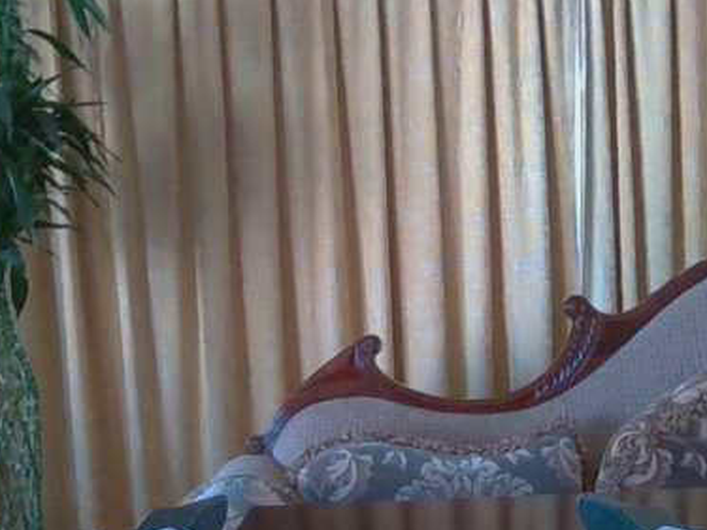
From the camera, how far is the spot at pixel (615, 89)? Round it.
It's about 8 ft away.
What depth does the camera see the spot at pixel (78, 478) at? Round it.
Close to 8 ft.
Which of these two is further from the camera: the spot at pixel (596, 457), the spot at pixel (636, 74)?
The spot at pixel (636, 74), by depth.
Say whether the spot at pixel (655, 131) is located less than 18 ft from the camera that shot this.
yep
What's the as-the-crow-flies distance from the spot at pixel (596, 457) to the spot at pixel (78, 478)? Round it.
I get 6 ft.
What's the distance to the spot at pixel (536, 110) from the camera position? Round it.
Approximately 8 ft.
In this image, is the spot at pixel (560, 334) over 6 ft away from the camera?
yep
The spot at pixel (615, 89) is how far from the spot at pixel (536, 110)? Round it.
That's roughly 1 ft.
